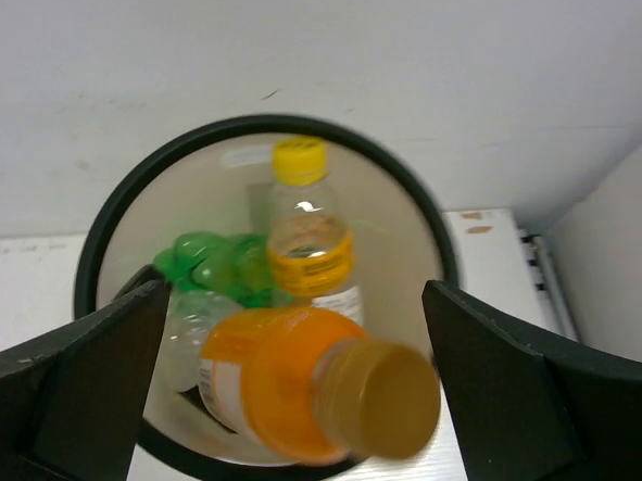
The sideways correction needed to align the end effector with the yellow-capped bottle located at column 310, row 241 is 0.9 centimetres right.
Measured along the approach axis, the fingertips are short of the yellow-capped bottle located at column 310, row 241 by 8.2 centimetres.
